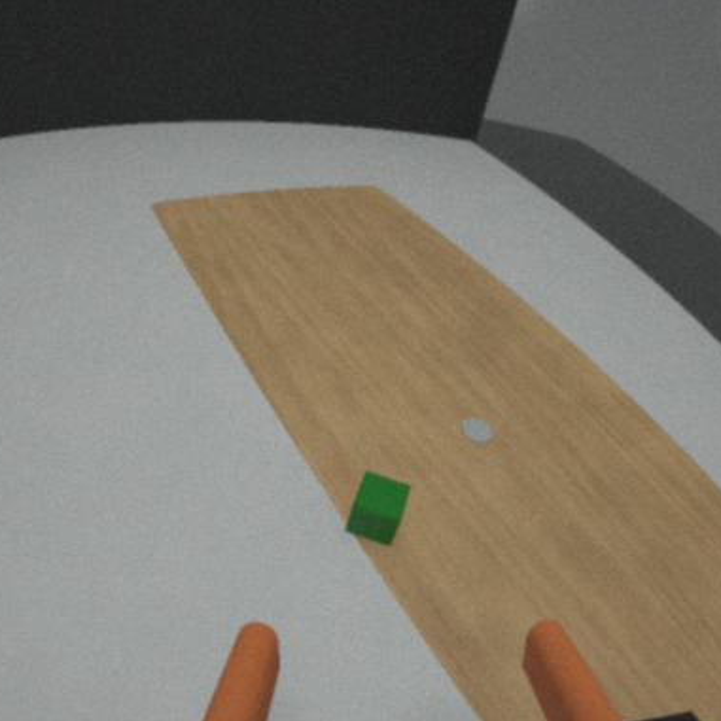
[INFO] left/right shift for the cube: left by 0.4 centimeters
[INFO] fingertip-to-spot at pixel column 271, row 443 lateral offset: left by 6.4 centimeters
[INFO] the spot at pixel column 271, row 443 observed depth: 31.3 centimeters
[INFO] finger alignment to the spot at pixel column 657, row 642: right by 15.4 centimeters; down by 8.5 centimeters
[INFO] in-plane offset from the gripper's centerline to the coin: right by 6.3 centimeters; up by 1.7 centimeters
